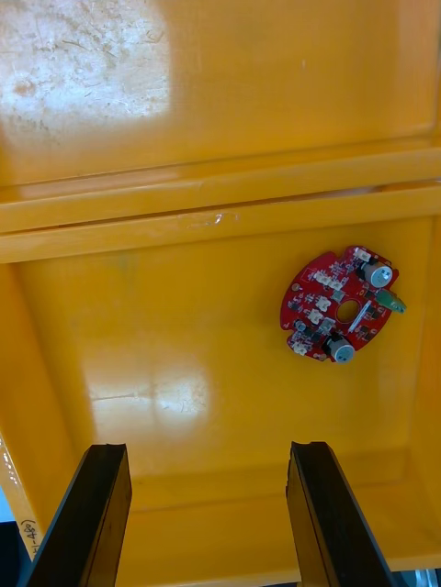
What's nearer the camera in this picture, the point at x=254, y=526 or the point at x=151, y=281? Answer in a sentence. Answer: In this photo, of the point at x=254, y=526 and the point at x=151, y=281, the one closer to the camera is the point at x=151, y=281.
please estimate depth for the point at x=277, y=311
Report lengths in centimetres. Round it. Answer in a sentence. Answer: In camera coordinates, the point at x=277, y=311 has a depth of 27 cm.
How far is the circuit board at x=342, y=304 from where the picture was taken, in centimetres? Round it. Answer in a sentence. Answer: As far as I can tell, the circuit board at x=342, y=304 is 26 cm from the camera.
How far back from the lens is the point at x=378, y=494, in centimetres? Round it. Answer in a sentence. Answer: The photo places the point at x=378, y=494 at a depth of 33 cm.
